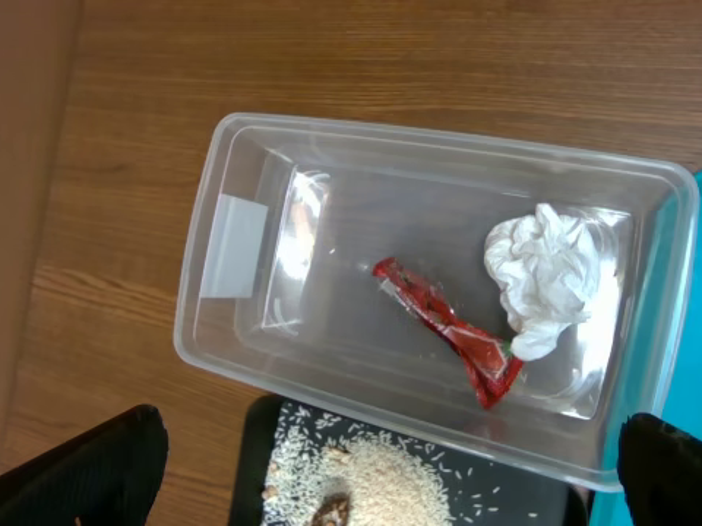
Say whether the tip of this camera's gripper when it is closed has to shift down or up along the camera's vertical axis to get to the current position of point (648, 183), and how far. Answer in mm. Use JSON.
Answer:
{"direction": "up", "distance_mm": 80}

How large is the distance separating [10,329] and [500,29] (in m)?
0.60

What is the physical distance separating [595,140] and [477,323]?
170 millimetres

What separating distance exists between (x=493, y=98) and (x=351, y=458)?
327mm

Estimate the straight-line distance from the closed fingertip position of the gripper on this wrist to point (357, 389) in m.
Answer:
0.30

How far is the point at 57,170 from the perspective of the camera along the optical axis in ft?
1.88

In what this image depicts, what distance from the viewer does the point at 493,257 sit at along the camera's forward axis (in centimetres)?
32.5

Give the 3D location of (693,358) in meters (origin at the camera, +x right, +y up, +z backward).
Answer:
(0.244, -0.068, -0.314)

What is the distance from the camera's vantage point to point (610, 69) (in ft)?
1.15

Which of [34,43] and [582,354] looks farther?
[34,43]

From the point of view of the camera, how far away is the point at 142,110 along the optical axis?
531mm

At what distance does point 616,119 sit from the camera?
347 mm

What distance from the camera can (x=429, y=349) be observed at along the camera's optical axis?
1.270ft

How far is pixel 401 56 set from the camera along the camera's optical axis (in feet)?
1.38

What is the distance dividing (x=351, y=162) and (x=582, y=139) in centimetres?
18.8

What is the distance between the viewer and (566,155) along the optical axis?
26.2 centimetres

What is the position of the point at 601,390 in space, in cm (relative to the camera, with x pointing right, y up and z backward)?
(18.7, -9.5, -33.6)

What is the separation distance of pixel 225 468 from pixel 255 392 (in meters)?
0.08

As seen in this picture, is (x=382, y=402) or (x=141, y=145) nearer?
(x=382, y=402)

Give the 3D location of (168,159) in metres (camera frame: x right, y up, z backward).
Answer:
(-0.188, 0.107, -0.513)

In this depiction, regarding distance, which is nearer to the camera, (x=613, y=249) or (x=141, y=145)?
(x=613, y=249)

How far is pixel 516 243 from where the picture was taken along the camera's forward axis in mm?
324

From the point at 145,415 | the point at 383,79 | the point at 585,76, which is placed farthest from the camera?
the point at 383,79

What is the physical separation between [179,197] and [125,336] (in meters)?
0.16

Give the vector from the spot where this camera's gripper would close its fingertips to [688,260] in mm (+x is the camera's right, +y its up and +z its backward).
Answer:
(172, 35, -142)

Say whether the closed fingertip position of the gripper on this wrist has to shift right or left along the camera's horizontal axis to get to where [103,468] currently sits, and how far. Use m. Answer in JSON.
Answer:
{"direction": "left", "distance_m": 0.047}

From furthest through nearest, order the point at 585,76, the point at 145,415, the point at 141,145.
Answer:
the point at 141,145, the point at 585,76, the point at 145,415
